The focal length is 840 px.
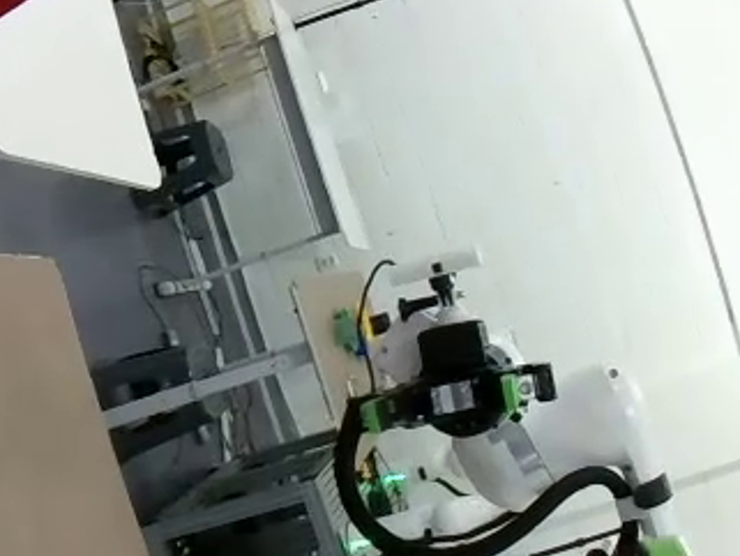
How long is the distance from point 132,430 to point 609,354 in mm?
2425

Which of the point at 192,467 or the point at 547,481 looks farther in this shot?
the point at 192,467

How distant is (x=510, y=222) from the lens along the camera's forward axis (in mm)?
4201

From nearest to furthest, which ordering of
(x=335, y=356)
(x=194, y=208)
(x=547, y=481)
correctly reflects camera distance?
(x=547, y=481) → (x=335, y=356) → (x=194, y=208)

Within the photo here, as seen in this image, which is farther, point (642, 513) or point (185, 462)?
point (185, 462)

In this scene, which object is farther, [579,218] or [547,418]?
[579,218]

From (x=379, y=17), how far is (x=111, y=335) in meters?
2.218

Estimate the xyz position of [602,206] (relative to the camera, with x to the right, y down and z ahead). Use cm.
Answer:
(116.5, -37.1, 408.2)

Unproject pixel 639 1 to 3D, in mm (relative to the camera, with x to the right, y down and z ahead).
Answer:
(1370, -1440, 3993)

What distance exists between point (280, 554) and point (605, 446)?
7.556 feet

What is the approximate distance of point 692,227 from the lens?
397.0cm

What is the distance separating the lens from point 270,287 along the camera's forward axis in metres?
4.552

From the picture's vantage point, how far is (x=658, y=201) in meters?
4.012

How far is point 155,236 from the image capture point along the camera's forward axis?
166.01 inches

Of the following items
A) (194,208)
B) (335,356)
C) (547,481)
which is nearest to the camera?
(547,481)

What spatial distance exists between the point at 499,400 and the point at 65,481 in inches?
26.01

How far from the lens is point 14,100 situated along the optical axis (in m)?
1.183

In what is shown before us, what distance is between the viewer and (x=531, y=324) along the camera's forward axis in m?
4.189

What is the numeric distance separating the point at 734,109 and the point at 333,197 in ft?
6.958

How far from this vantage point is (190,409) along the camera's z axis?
3.163 m

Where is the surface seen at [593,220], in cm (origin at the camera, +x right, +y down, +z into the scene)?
(112.0, -30.1, 409.6)

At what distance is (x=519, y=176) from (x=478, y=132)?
1.021 feet

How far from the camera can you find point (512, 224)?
13.773 ft
